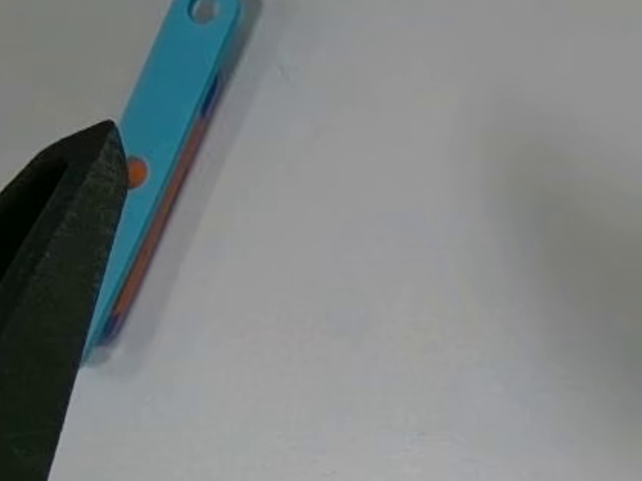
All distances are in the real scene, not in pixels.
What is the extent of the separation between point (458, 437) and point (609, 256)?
0.198 feet

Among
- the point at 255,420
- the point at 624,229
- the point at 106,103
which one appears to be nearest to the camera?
the point at 624,229

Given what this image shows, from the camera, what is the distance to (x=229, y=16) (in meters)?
0.279

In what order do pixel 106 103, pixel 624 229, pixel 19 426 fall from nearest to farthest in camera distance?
pixel 19 426 < pixel 624 229 < pixel 106 103

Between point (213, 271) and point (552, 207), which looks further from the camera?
point (213, 271)

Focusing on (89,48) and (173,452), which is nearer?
(173,452)

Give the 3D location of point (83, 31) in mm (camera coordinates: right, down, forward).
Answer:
(-71, -63, 307)

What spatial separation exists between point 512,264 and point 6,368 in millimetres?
183

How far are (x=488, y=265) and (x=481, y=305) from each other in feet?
0.035

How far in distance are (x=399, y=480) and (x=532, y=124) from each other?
9.9cm

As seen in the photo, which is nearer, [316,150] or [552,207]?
[552,207]

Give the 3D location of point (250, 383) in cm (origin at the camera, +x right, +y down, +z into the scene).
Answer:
(-1.8, 3.8, 27.6)

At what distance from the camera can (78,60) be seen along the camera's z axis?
0.306 metres

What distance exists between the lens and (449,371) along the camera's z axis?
260mm

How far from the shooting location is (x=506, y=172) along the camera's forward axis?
262 millimetres

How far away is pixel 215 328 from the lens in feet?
0.924

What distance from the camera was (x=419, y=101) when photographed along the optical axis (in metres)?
0.272

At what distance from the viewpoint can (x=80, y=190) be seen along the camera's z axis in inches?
4.33

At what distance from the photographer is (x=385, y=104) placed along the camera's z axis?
27.5cm

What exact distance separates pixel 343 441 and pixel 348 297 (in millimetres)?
38

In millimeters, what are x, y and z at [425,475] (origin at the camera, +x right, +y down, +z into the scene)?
(27, 60, 258)

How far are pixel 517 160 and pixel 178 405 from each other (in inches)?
4.49

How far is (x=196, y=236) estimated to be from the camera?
11.29 inches
